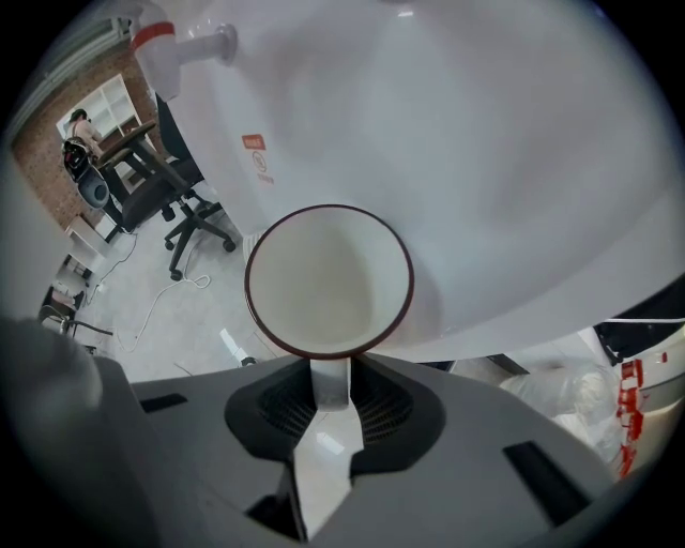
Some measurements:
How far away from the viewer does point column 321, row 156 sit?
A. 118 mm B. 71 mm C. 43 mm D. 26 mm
B
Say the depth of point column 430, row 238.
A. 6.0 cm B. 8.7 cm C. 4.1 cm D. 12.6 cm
A
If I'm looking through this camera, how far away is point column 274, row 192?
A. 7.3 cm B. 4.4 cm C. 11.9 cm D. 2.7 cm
C
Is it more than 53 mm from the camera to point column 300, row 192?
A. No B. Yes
B
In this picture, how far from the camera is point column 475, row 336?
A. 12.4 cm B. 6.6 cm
B
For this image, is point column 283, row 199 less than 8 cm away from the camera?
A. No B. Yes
A
